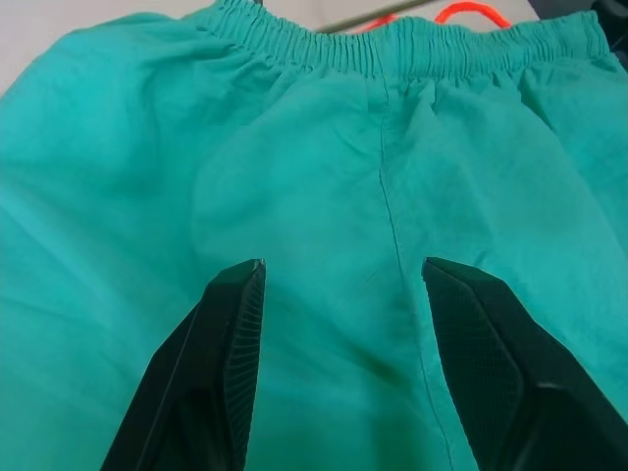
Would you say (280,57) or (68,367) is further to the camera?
(280,57)

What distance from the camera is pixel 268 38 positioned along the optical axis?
0.565 ft

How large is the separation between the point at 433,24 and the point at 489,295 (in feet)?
0.497

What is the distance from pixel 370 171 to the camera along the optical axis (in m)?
0.153

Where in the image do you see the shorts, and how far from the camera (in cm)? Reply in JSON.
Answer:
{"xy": [314, 156], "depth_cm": 15.2}

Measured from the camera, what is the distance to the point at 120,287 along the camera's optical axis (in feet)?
0.389

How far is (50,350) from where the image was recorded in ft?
0.357

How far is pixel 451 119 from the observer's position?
0.167 metres

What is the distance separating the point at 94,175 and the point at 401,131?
0.120 meters

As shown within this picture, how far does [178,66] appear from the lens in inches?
5.86

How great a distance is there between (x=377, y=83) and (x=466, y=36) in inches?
1.94

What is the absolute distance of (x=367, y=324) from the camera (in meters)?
0.120

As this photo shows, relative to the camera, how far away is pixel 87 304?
0.114 metres

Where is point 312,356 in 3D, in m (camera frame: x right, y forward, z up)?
(-0.001, 0.117, -0.036)

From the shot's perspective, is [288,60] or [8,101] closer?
[8,101]

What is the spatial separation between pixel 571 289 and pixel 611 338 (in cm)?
1.8

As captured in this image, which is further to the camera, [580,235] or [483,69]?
[483,69]

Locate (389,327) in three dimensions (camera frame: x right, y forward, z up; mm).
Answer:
(23, 120, -28)
